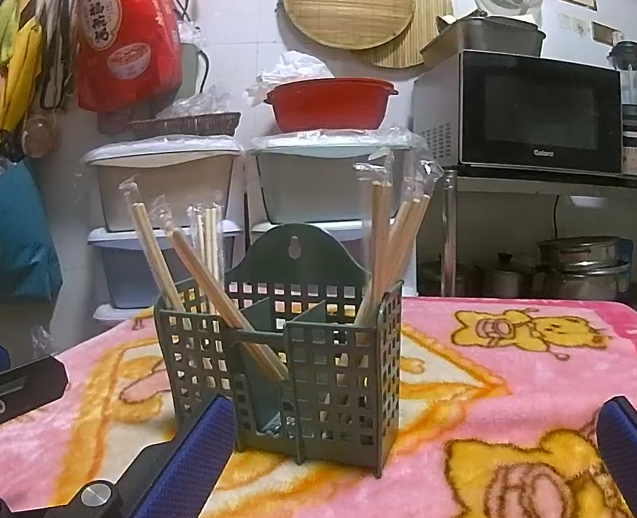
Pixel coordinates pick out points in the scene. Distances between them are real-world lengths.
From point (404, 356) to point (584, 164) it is 69.1 centimetres.
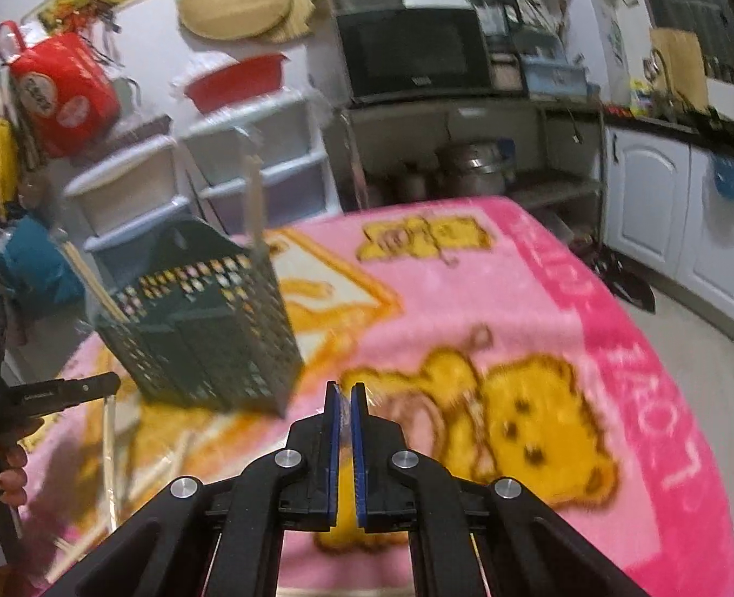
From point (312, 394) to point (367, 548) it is 14.5 centimetres.
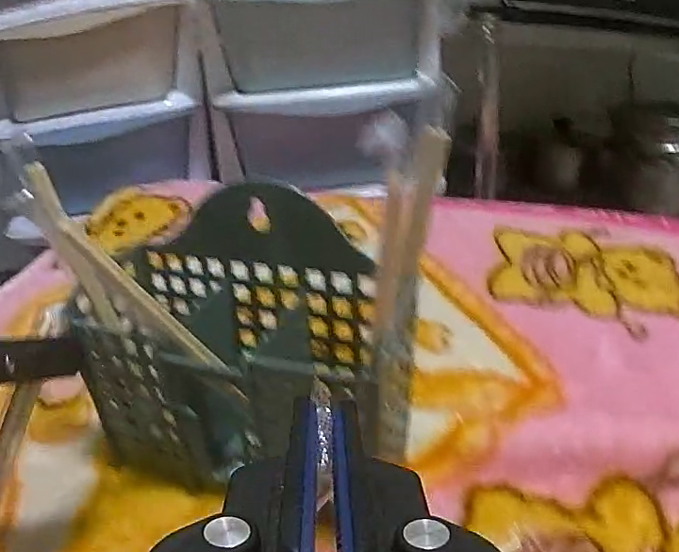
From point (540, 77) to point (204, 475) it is 116.8 centimetres.
